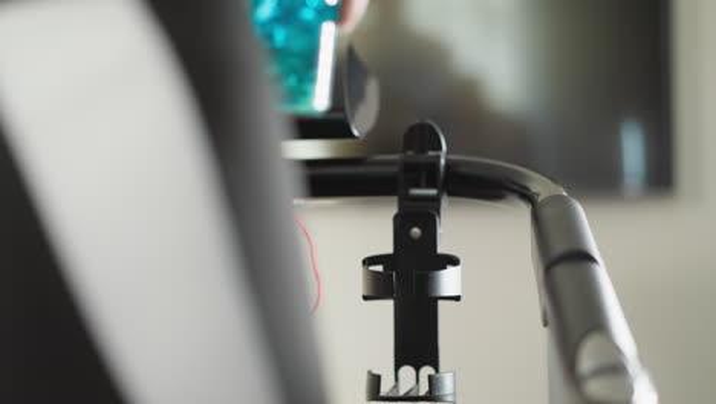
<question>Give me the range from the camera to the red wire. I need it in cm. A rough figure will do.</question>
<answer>109 cm</answer>
